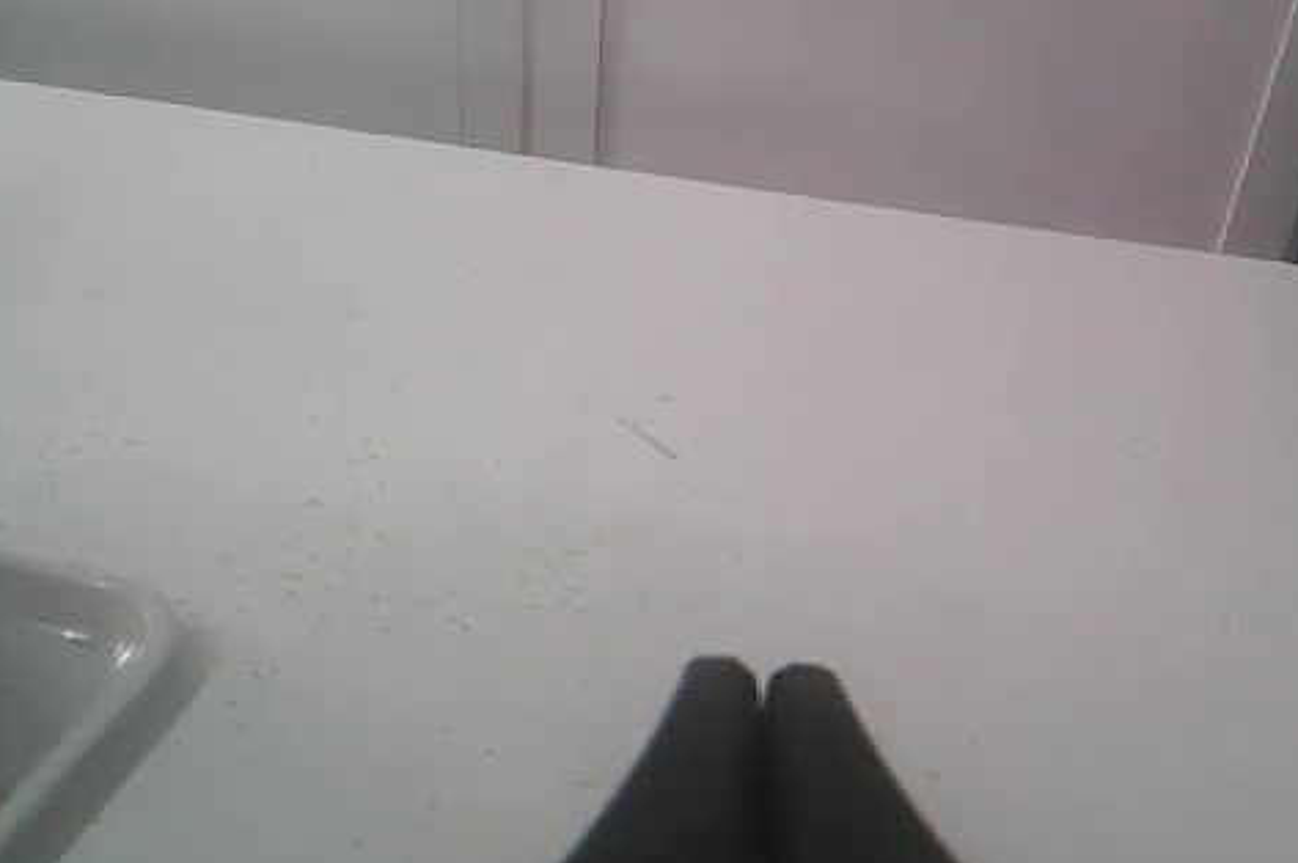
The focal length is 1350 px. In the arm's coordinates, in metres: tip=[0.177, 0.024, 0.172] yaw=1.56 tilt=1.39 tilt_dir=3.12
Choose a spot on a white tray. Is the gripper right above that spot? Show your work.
White tray: at (37, 663)
Where the gripper would land: below the image
Gap right in the image ~ -0.184 m
Gap up in the image ~ 0.197 m
Image right, in the arm's axes = (cos(yaw), sin(yaw)) = (cos(1.56), sin(1.56)) = (0.011, 1.000)
Image up, in the arm's axes = (-sin(yaw), cos(yaw)) = (-1.000, 0.011)
Move = gap right * image right + gap up * image up = -0.184 * (0.011, 1.000) + 0.197 * (-1.000, 0.011) = (-0.199, -0.182) m
Target = tip + move = (0.177, 0.024) + (-0.199, -0.182) = (-0.022, -0.158) m
Distance to move = sqrt((-0.199)**2 + (-0.182)**2) = 0.270 m
Lined up (within 0.02 m)? 0.270 >= 0.02, so no
